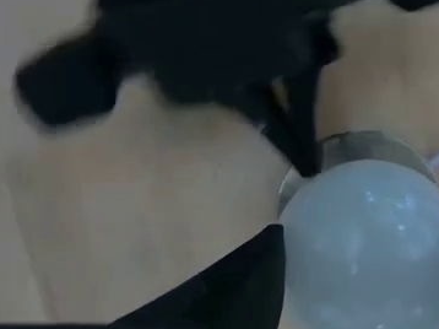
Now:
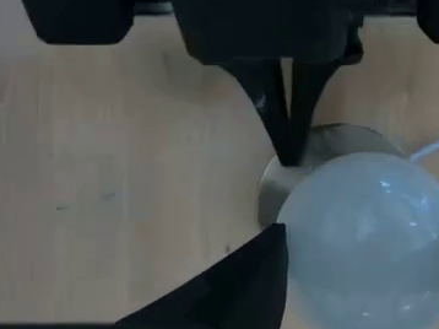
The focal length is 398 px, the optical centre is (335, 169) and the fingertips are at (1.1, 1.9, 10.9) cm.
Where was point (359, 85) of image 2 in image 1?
[354, 86]
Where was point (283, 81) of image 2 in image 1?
[278, 99]
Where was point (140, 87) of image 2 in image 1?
[151, 145]
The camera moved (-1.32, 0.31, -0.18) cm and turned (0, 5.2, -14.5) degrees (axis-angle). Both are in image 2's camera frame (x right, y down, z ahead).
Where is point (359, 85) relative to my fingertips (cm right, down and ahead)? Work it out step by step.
In image 1: (354, 86)
Lens distortion: small
Without the rotation = (354, 86) rotated by (0, -5.2, 14.5) degrees = (338, 89)
Disparity in x = 338 - 359 = -21 px
Pixels from centre = 338 - 335 = 3 px
Depth = (focal length * move right - pixels from centre * move ahead) / disparity = (398 * (-1.32) - 3 * (-0.18)) / (-21) = (-525.36 - (-0.54)) / (-21) = -524.82 / (-21) = 25.0 cm
Right of the camera = (x - centre x) * depth / focal length = (359 - 335) * 25.0 / 398 = 1.5 cm
Down from the camera = (y - centre y) * depth / focal length = (85 - 169) * 25.0 / 398 = -5.3 cm
From the fingertips = (right, down, depth) - fingertips = (1.5, -5.3, 25.0) - (1.1, 1.9, 10.9) = (0.4, -7.2, 14.1) cm
Is that point where the fingertips would close? no
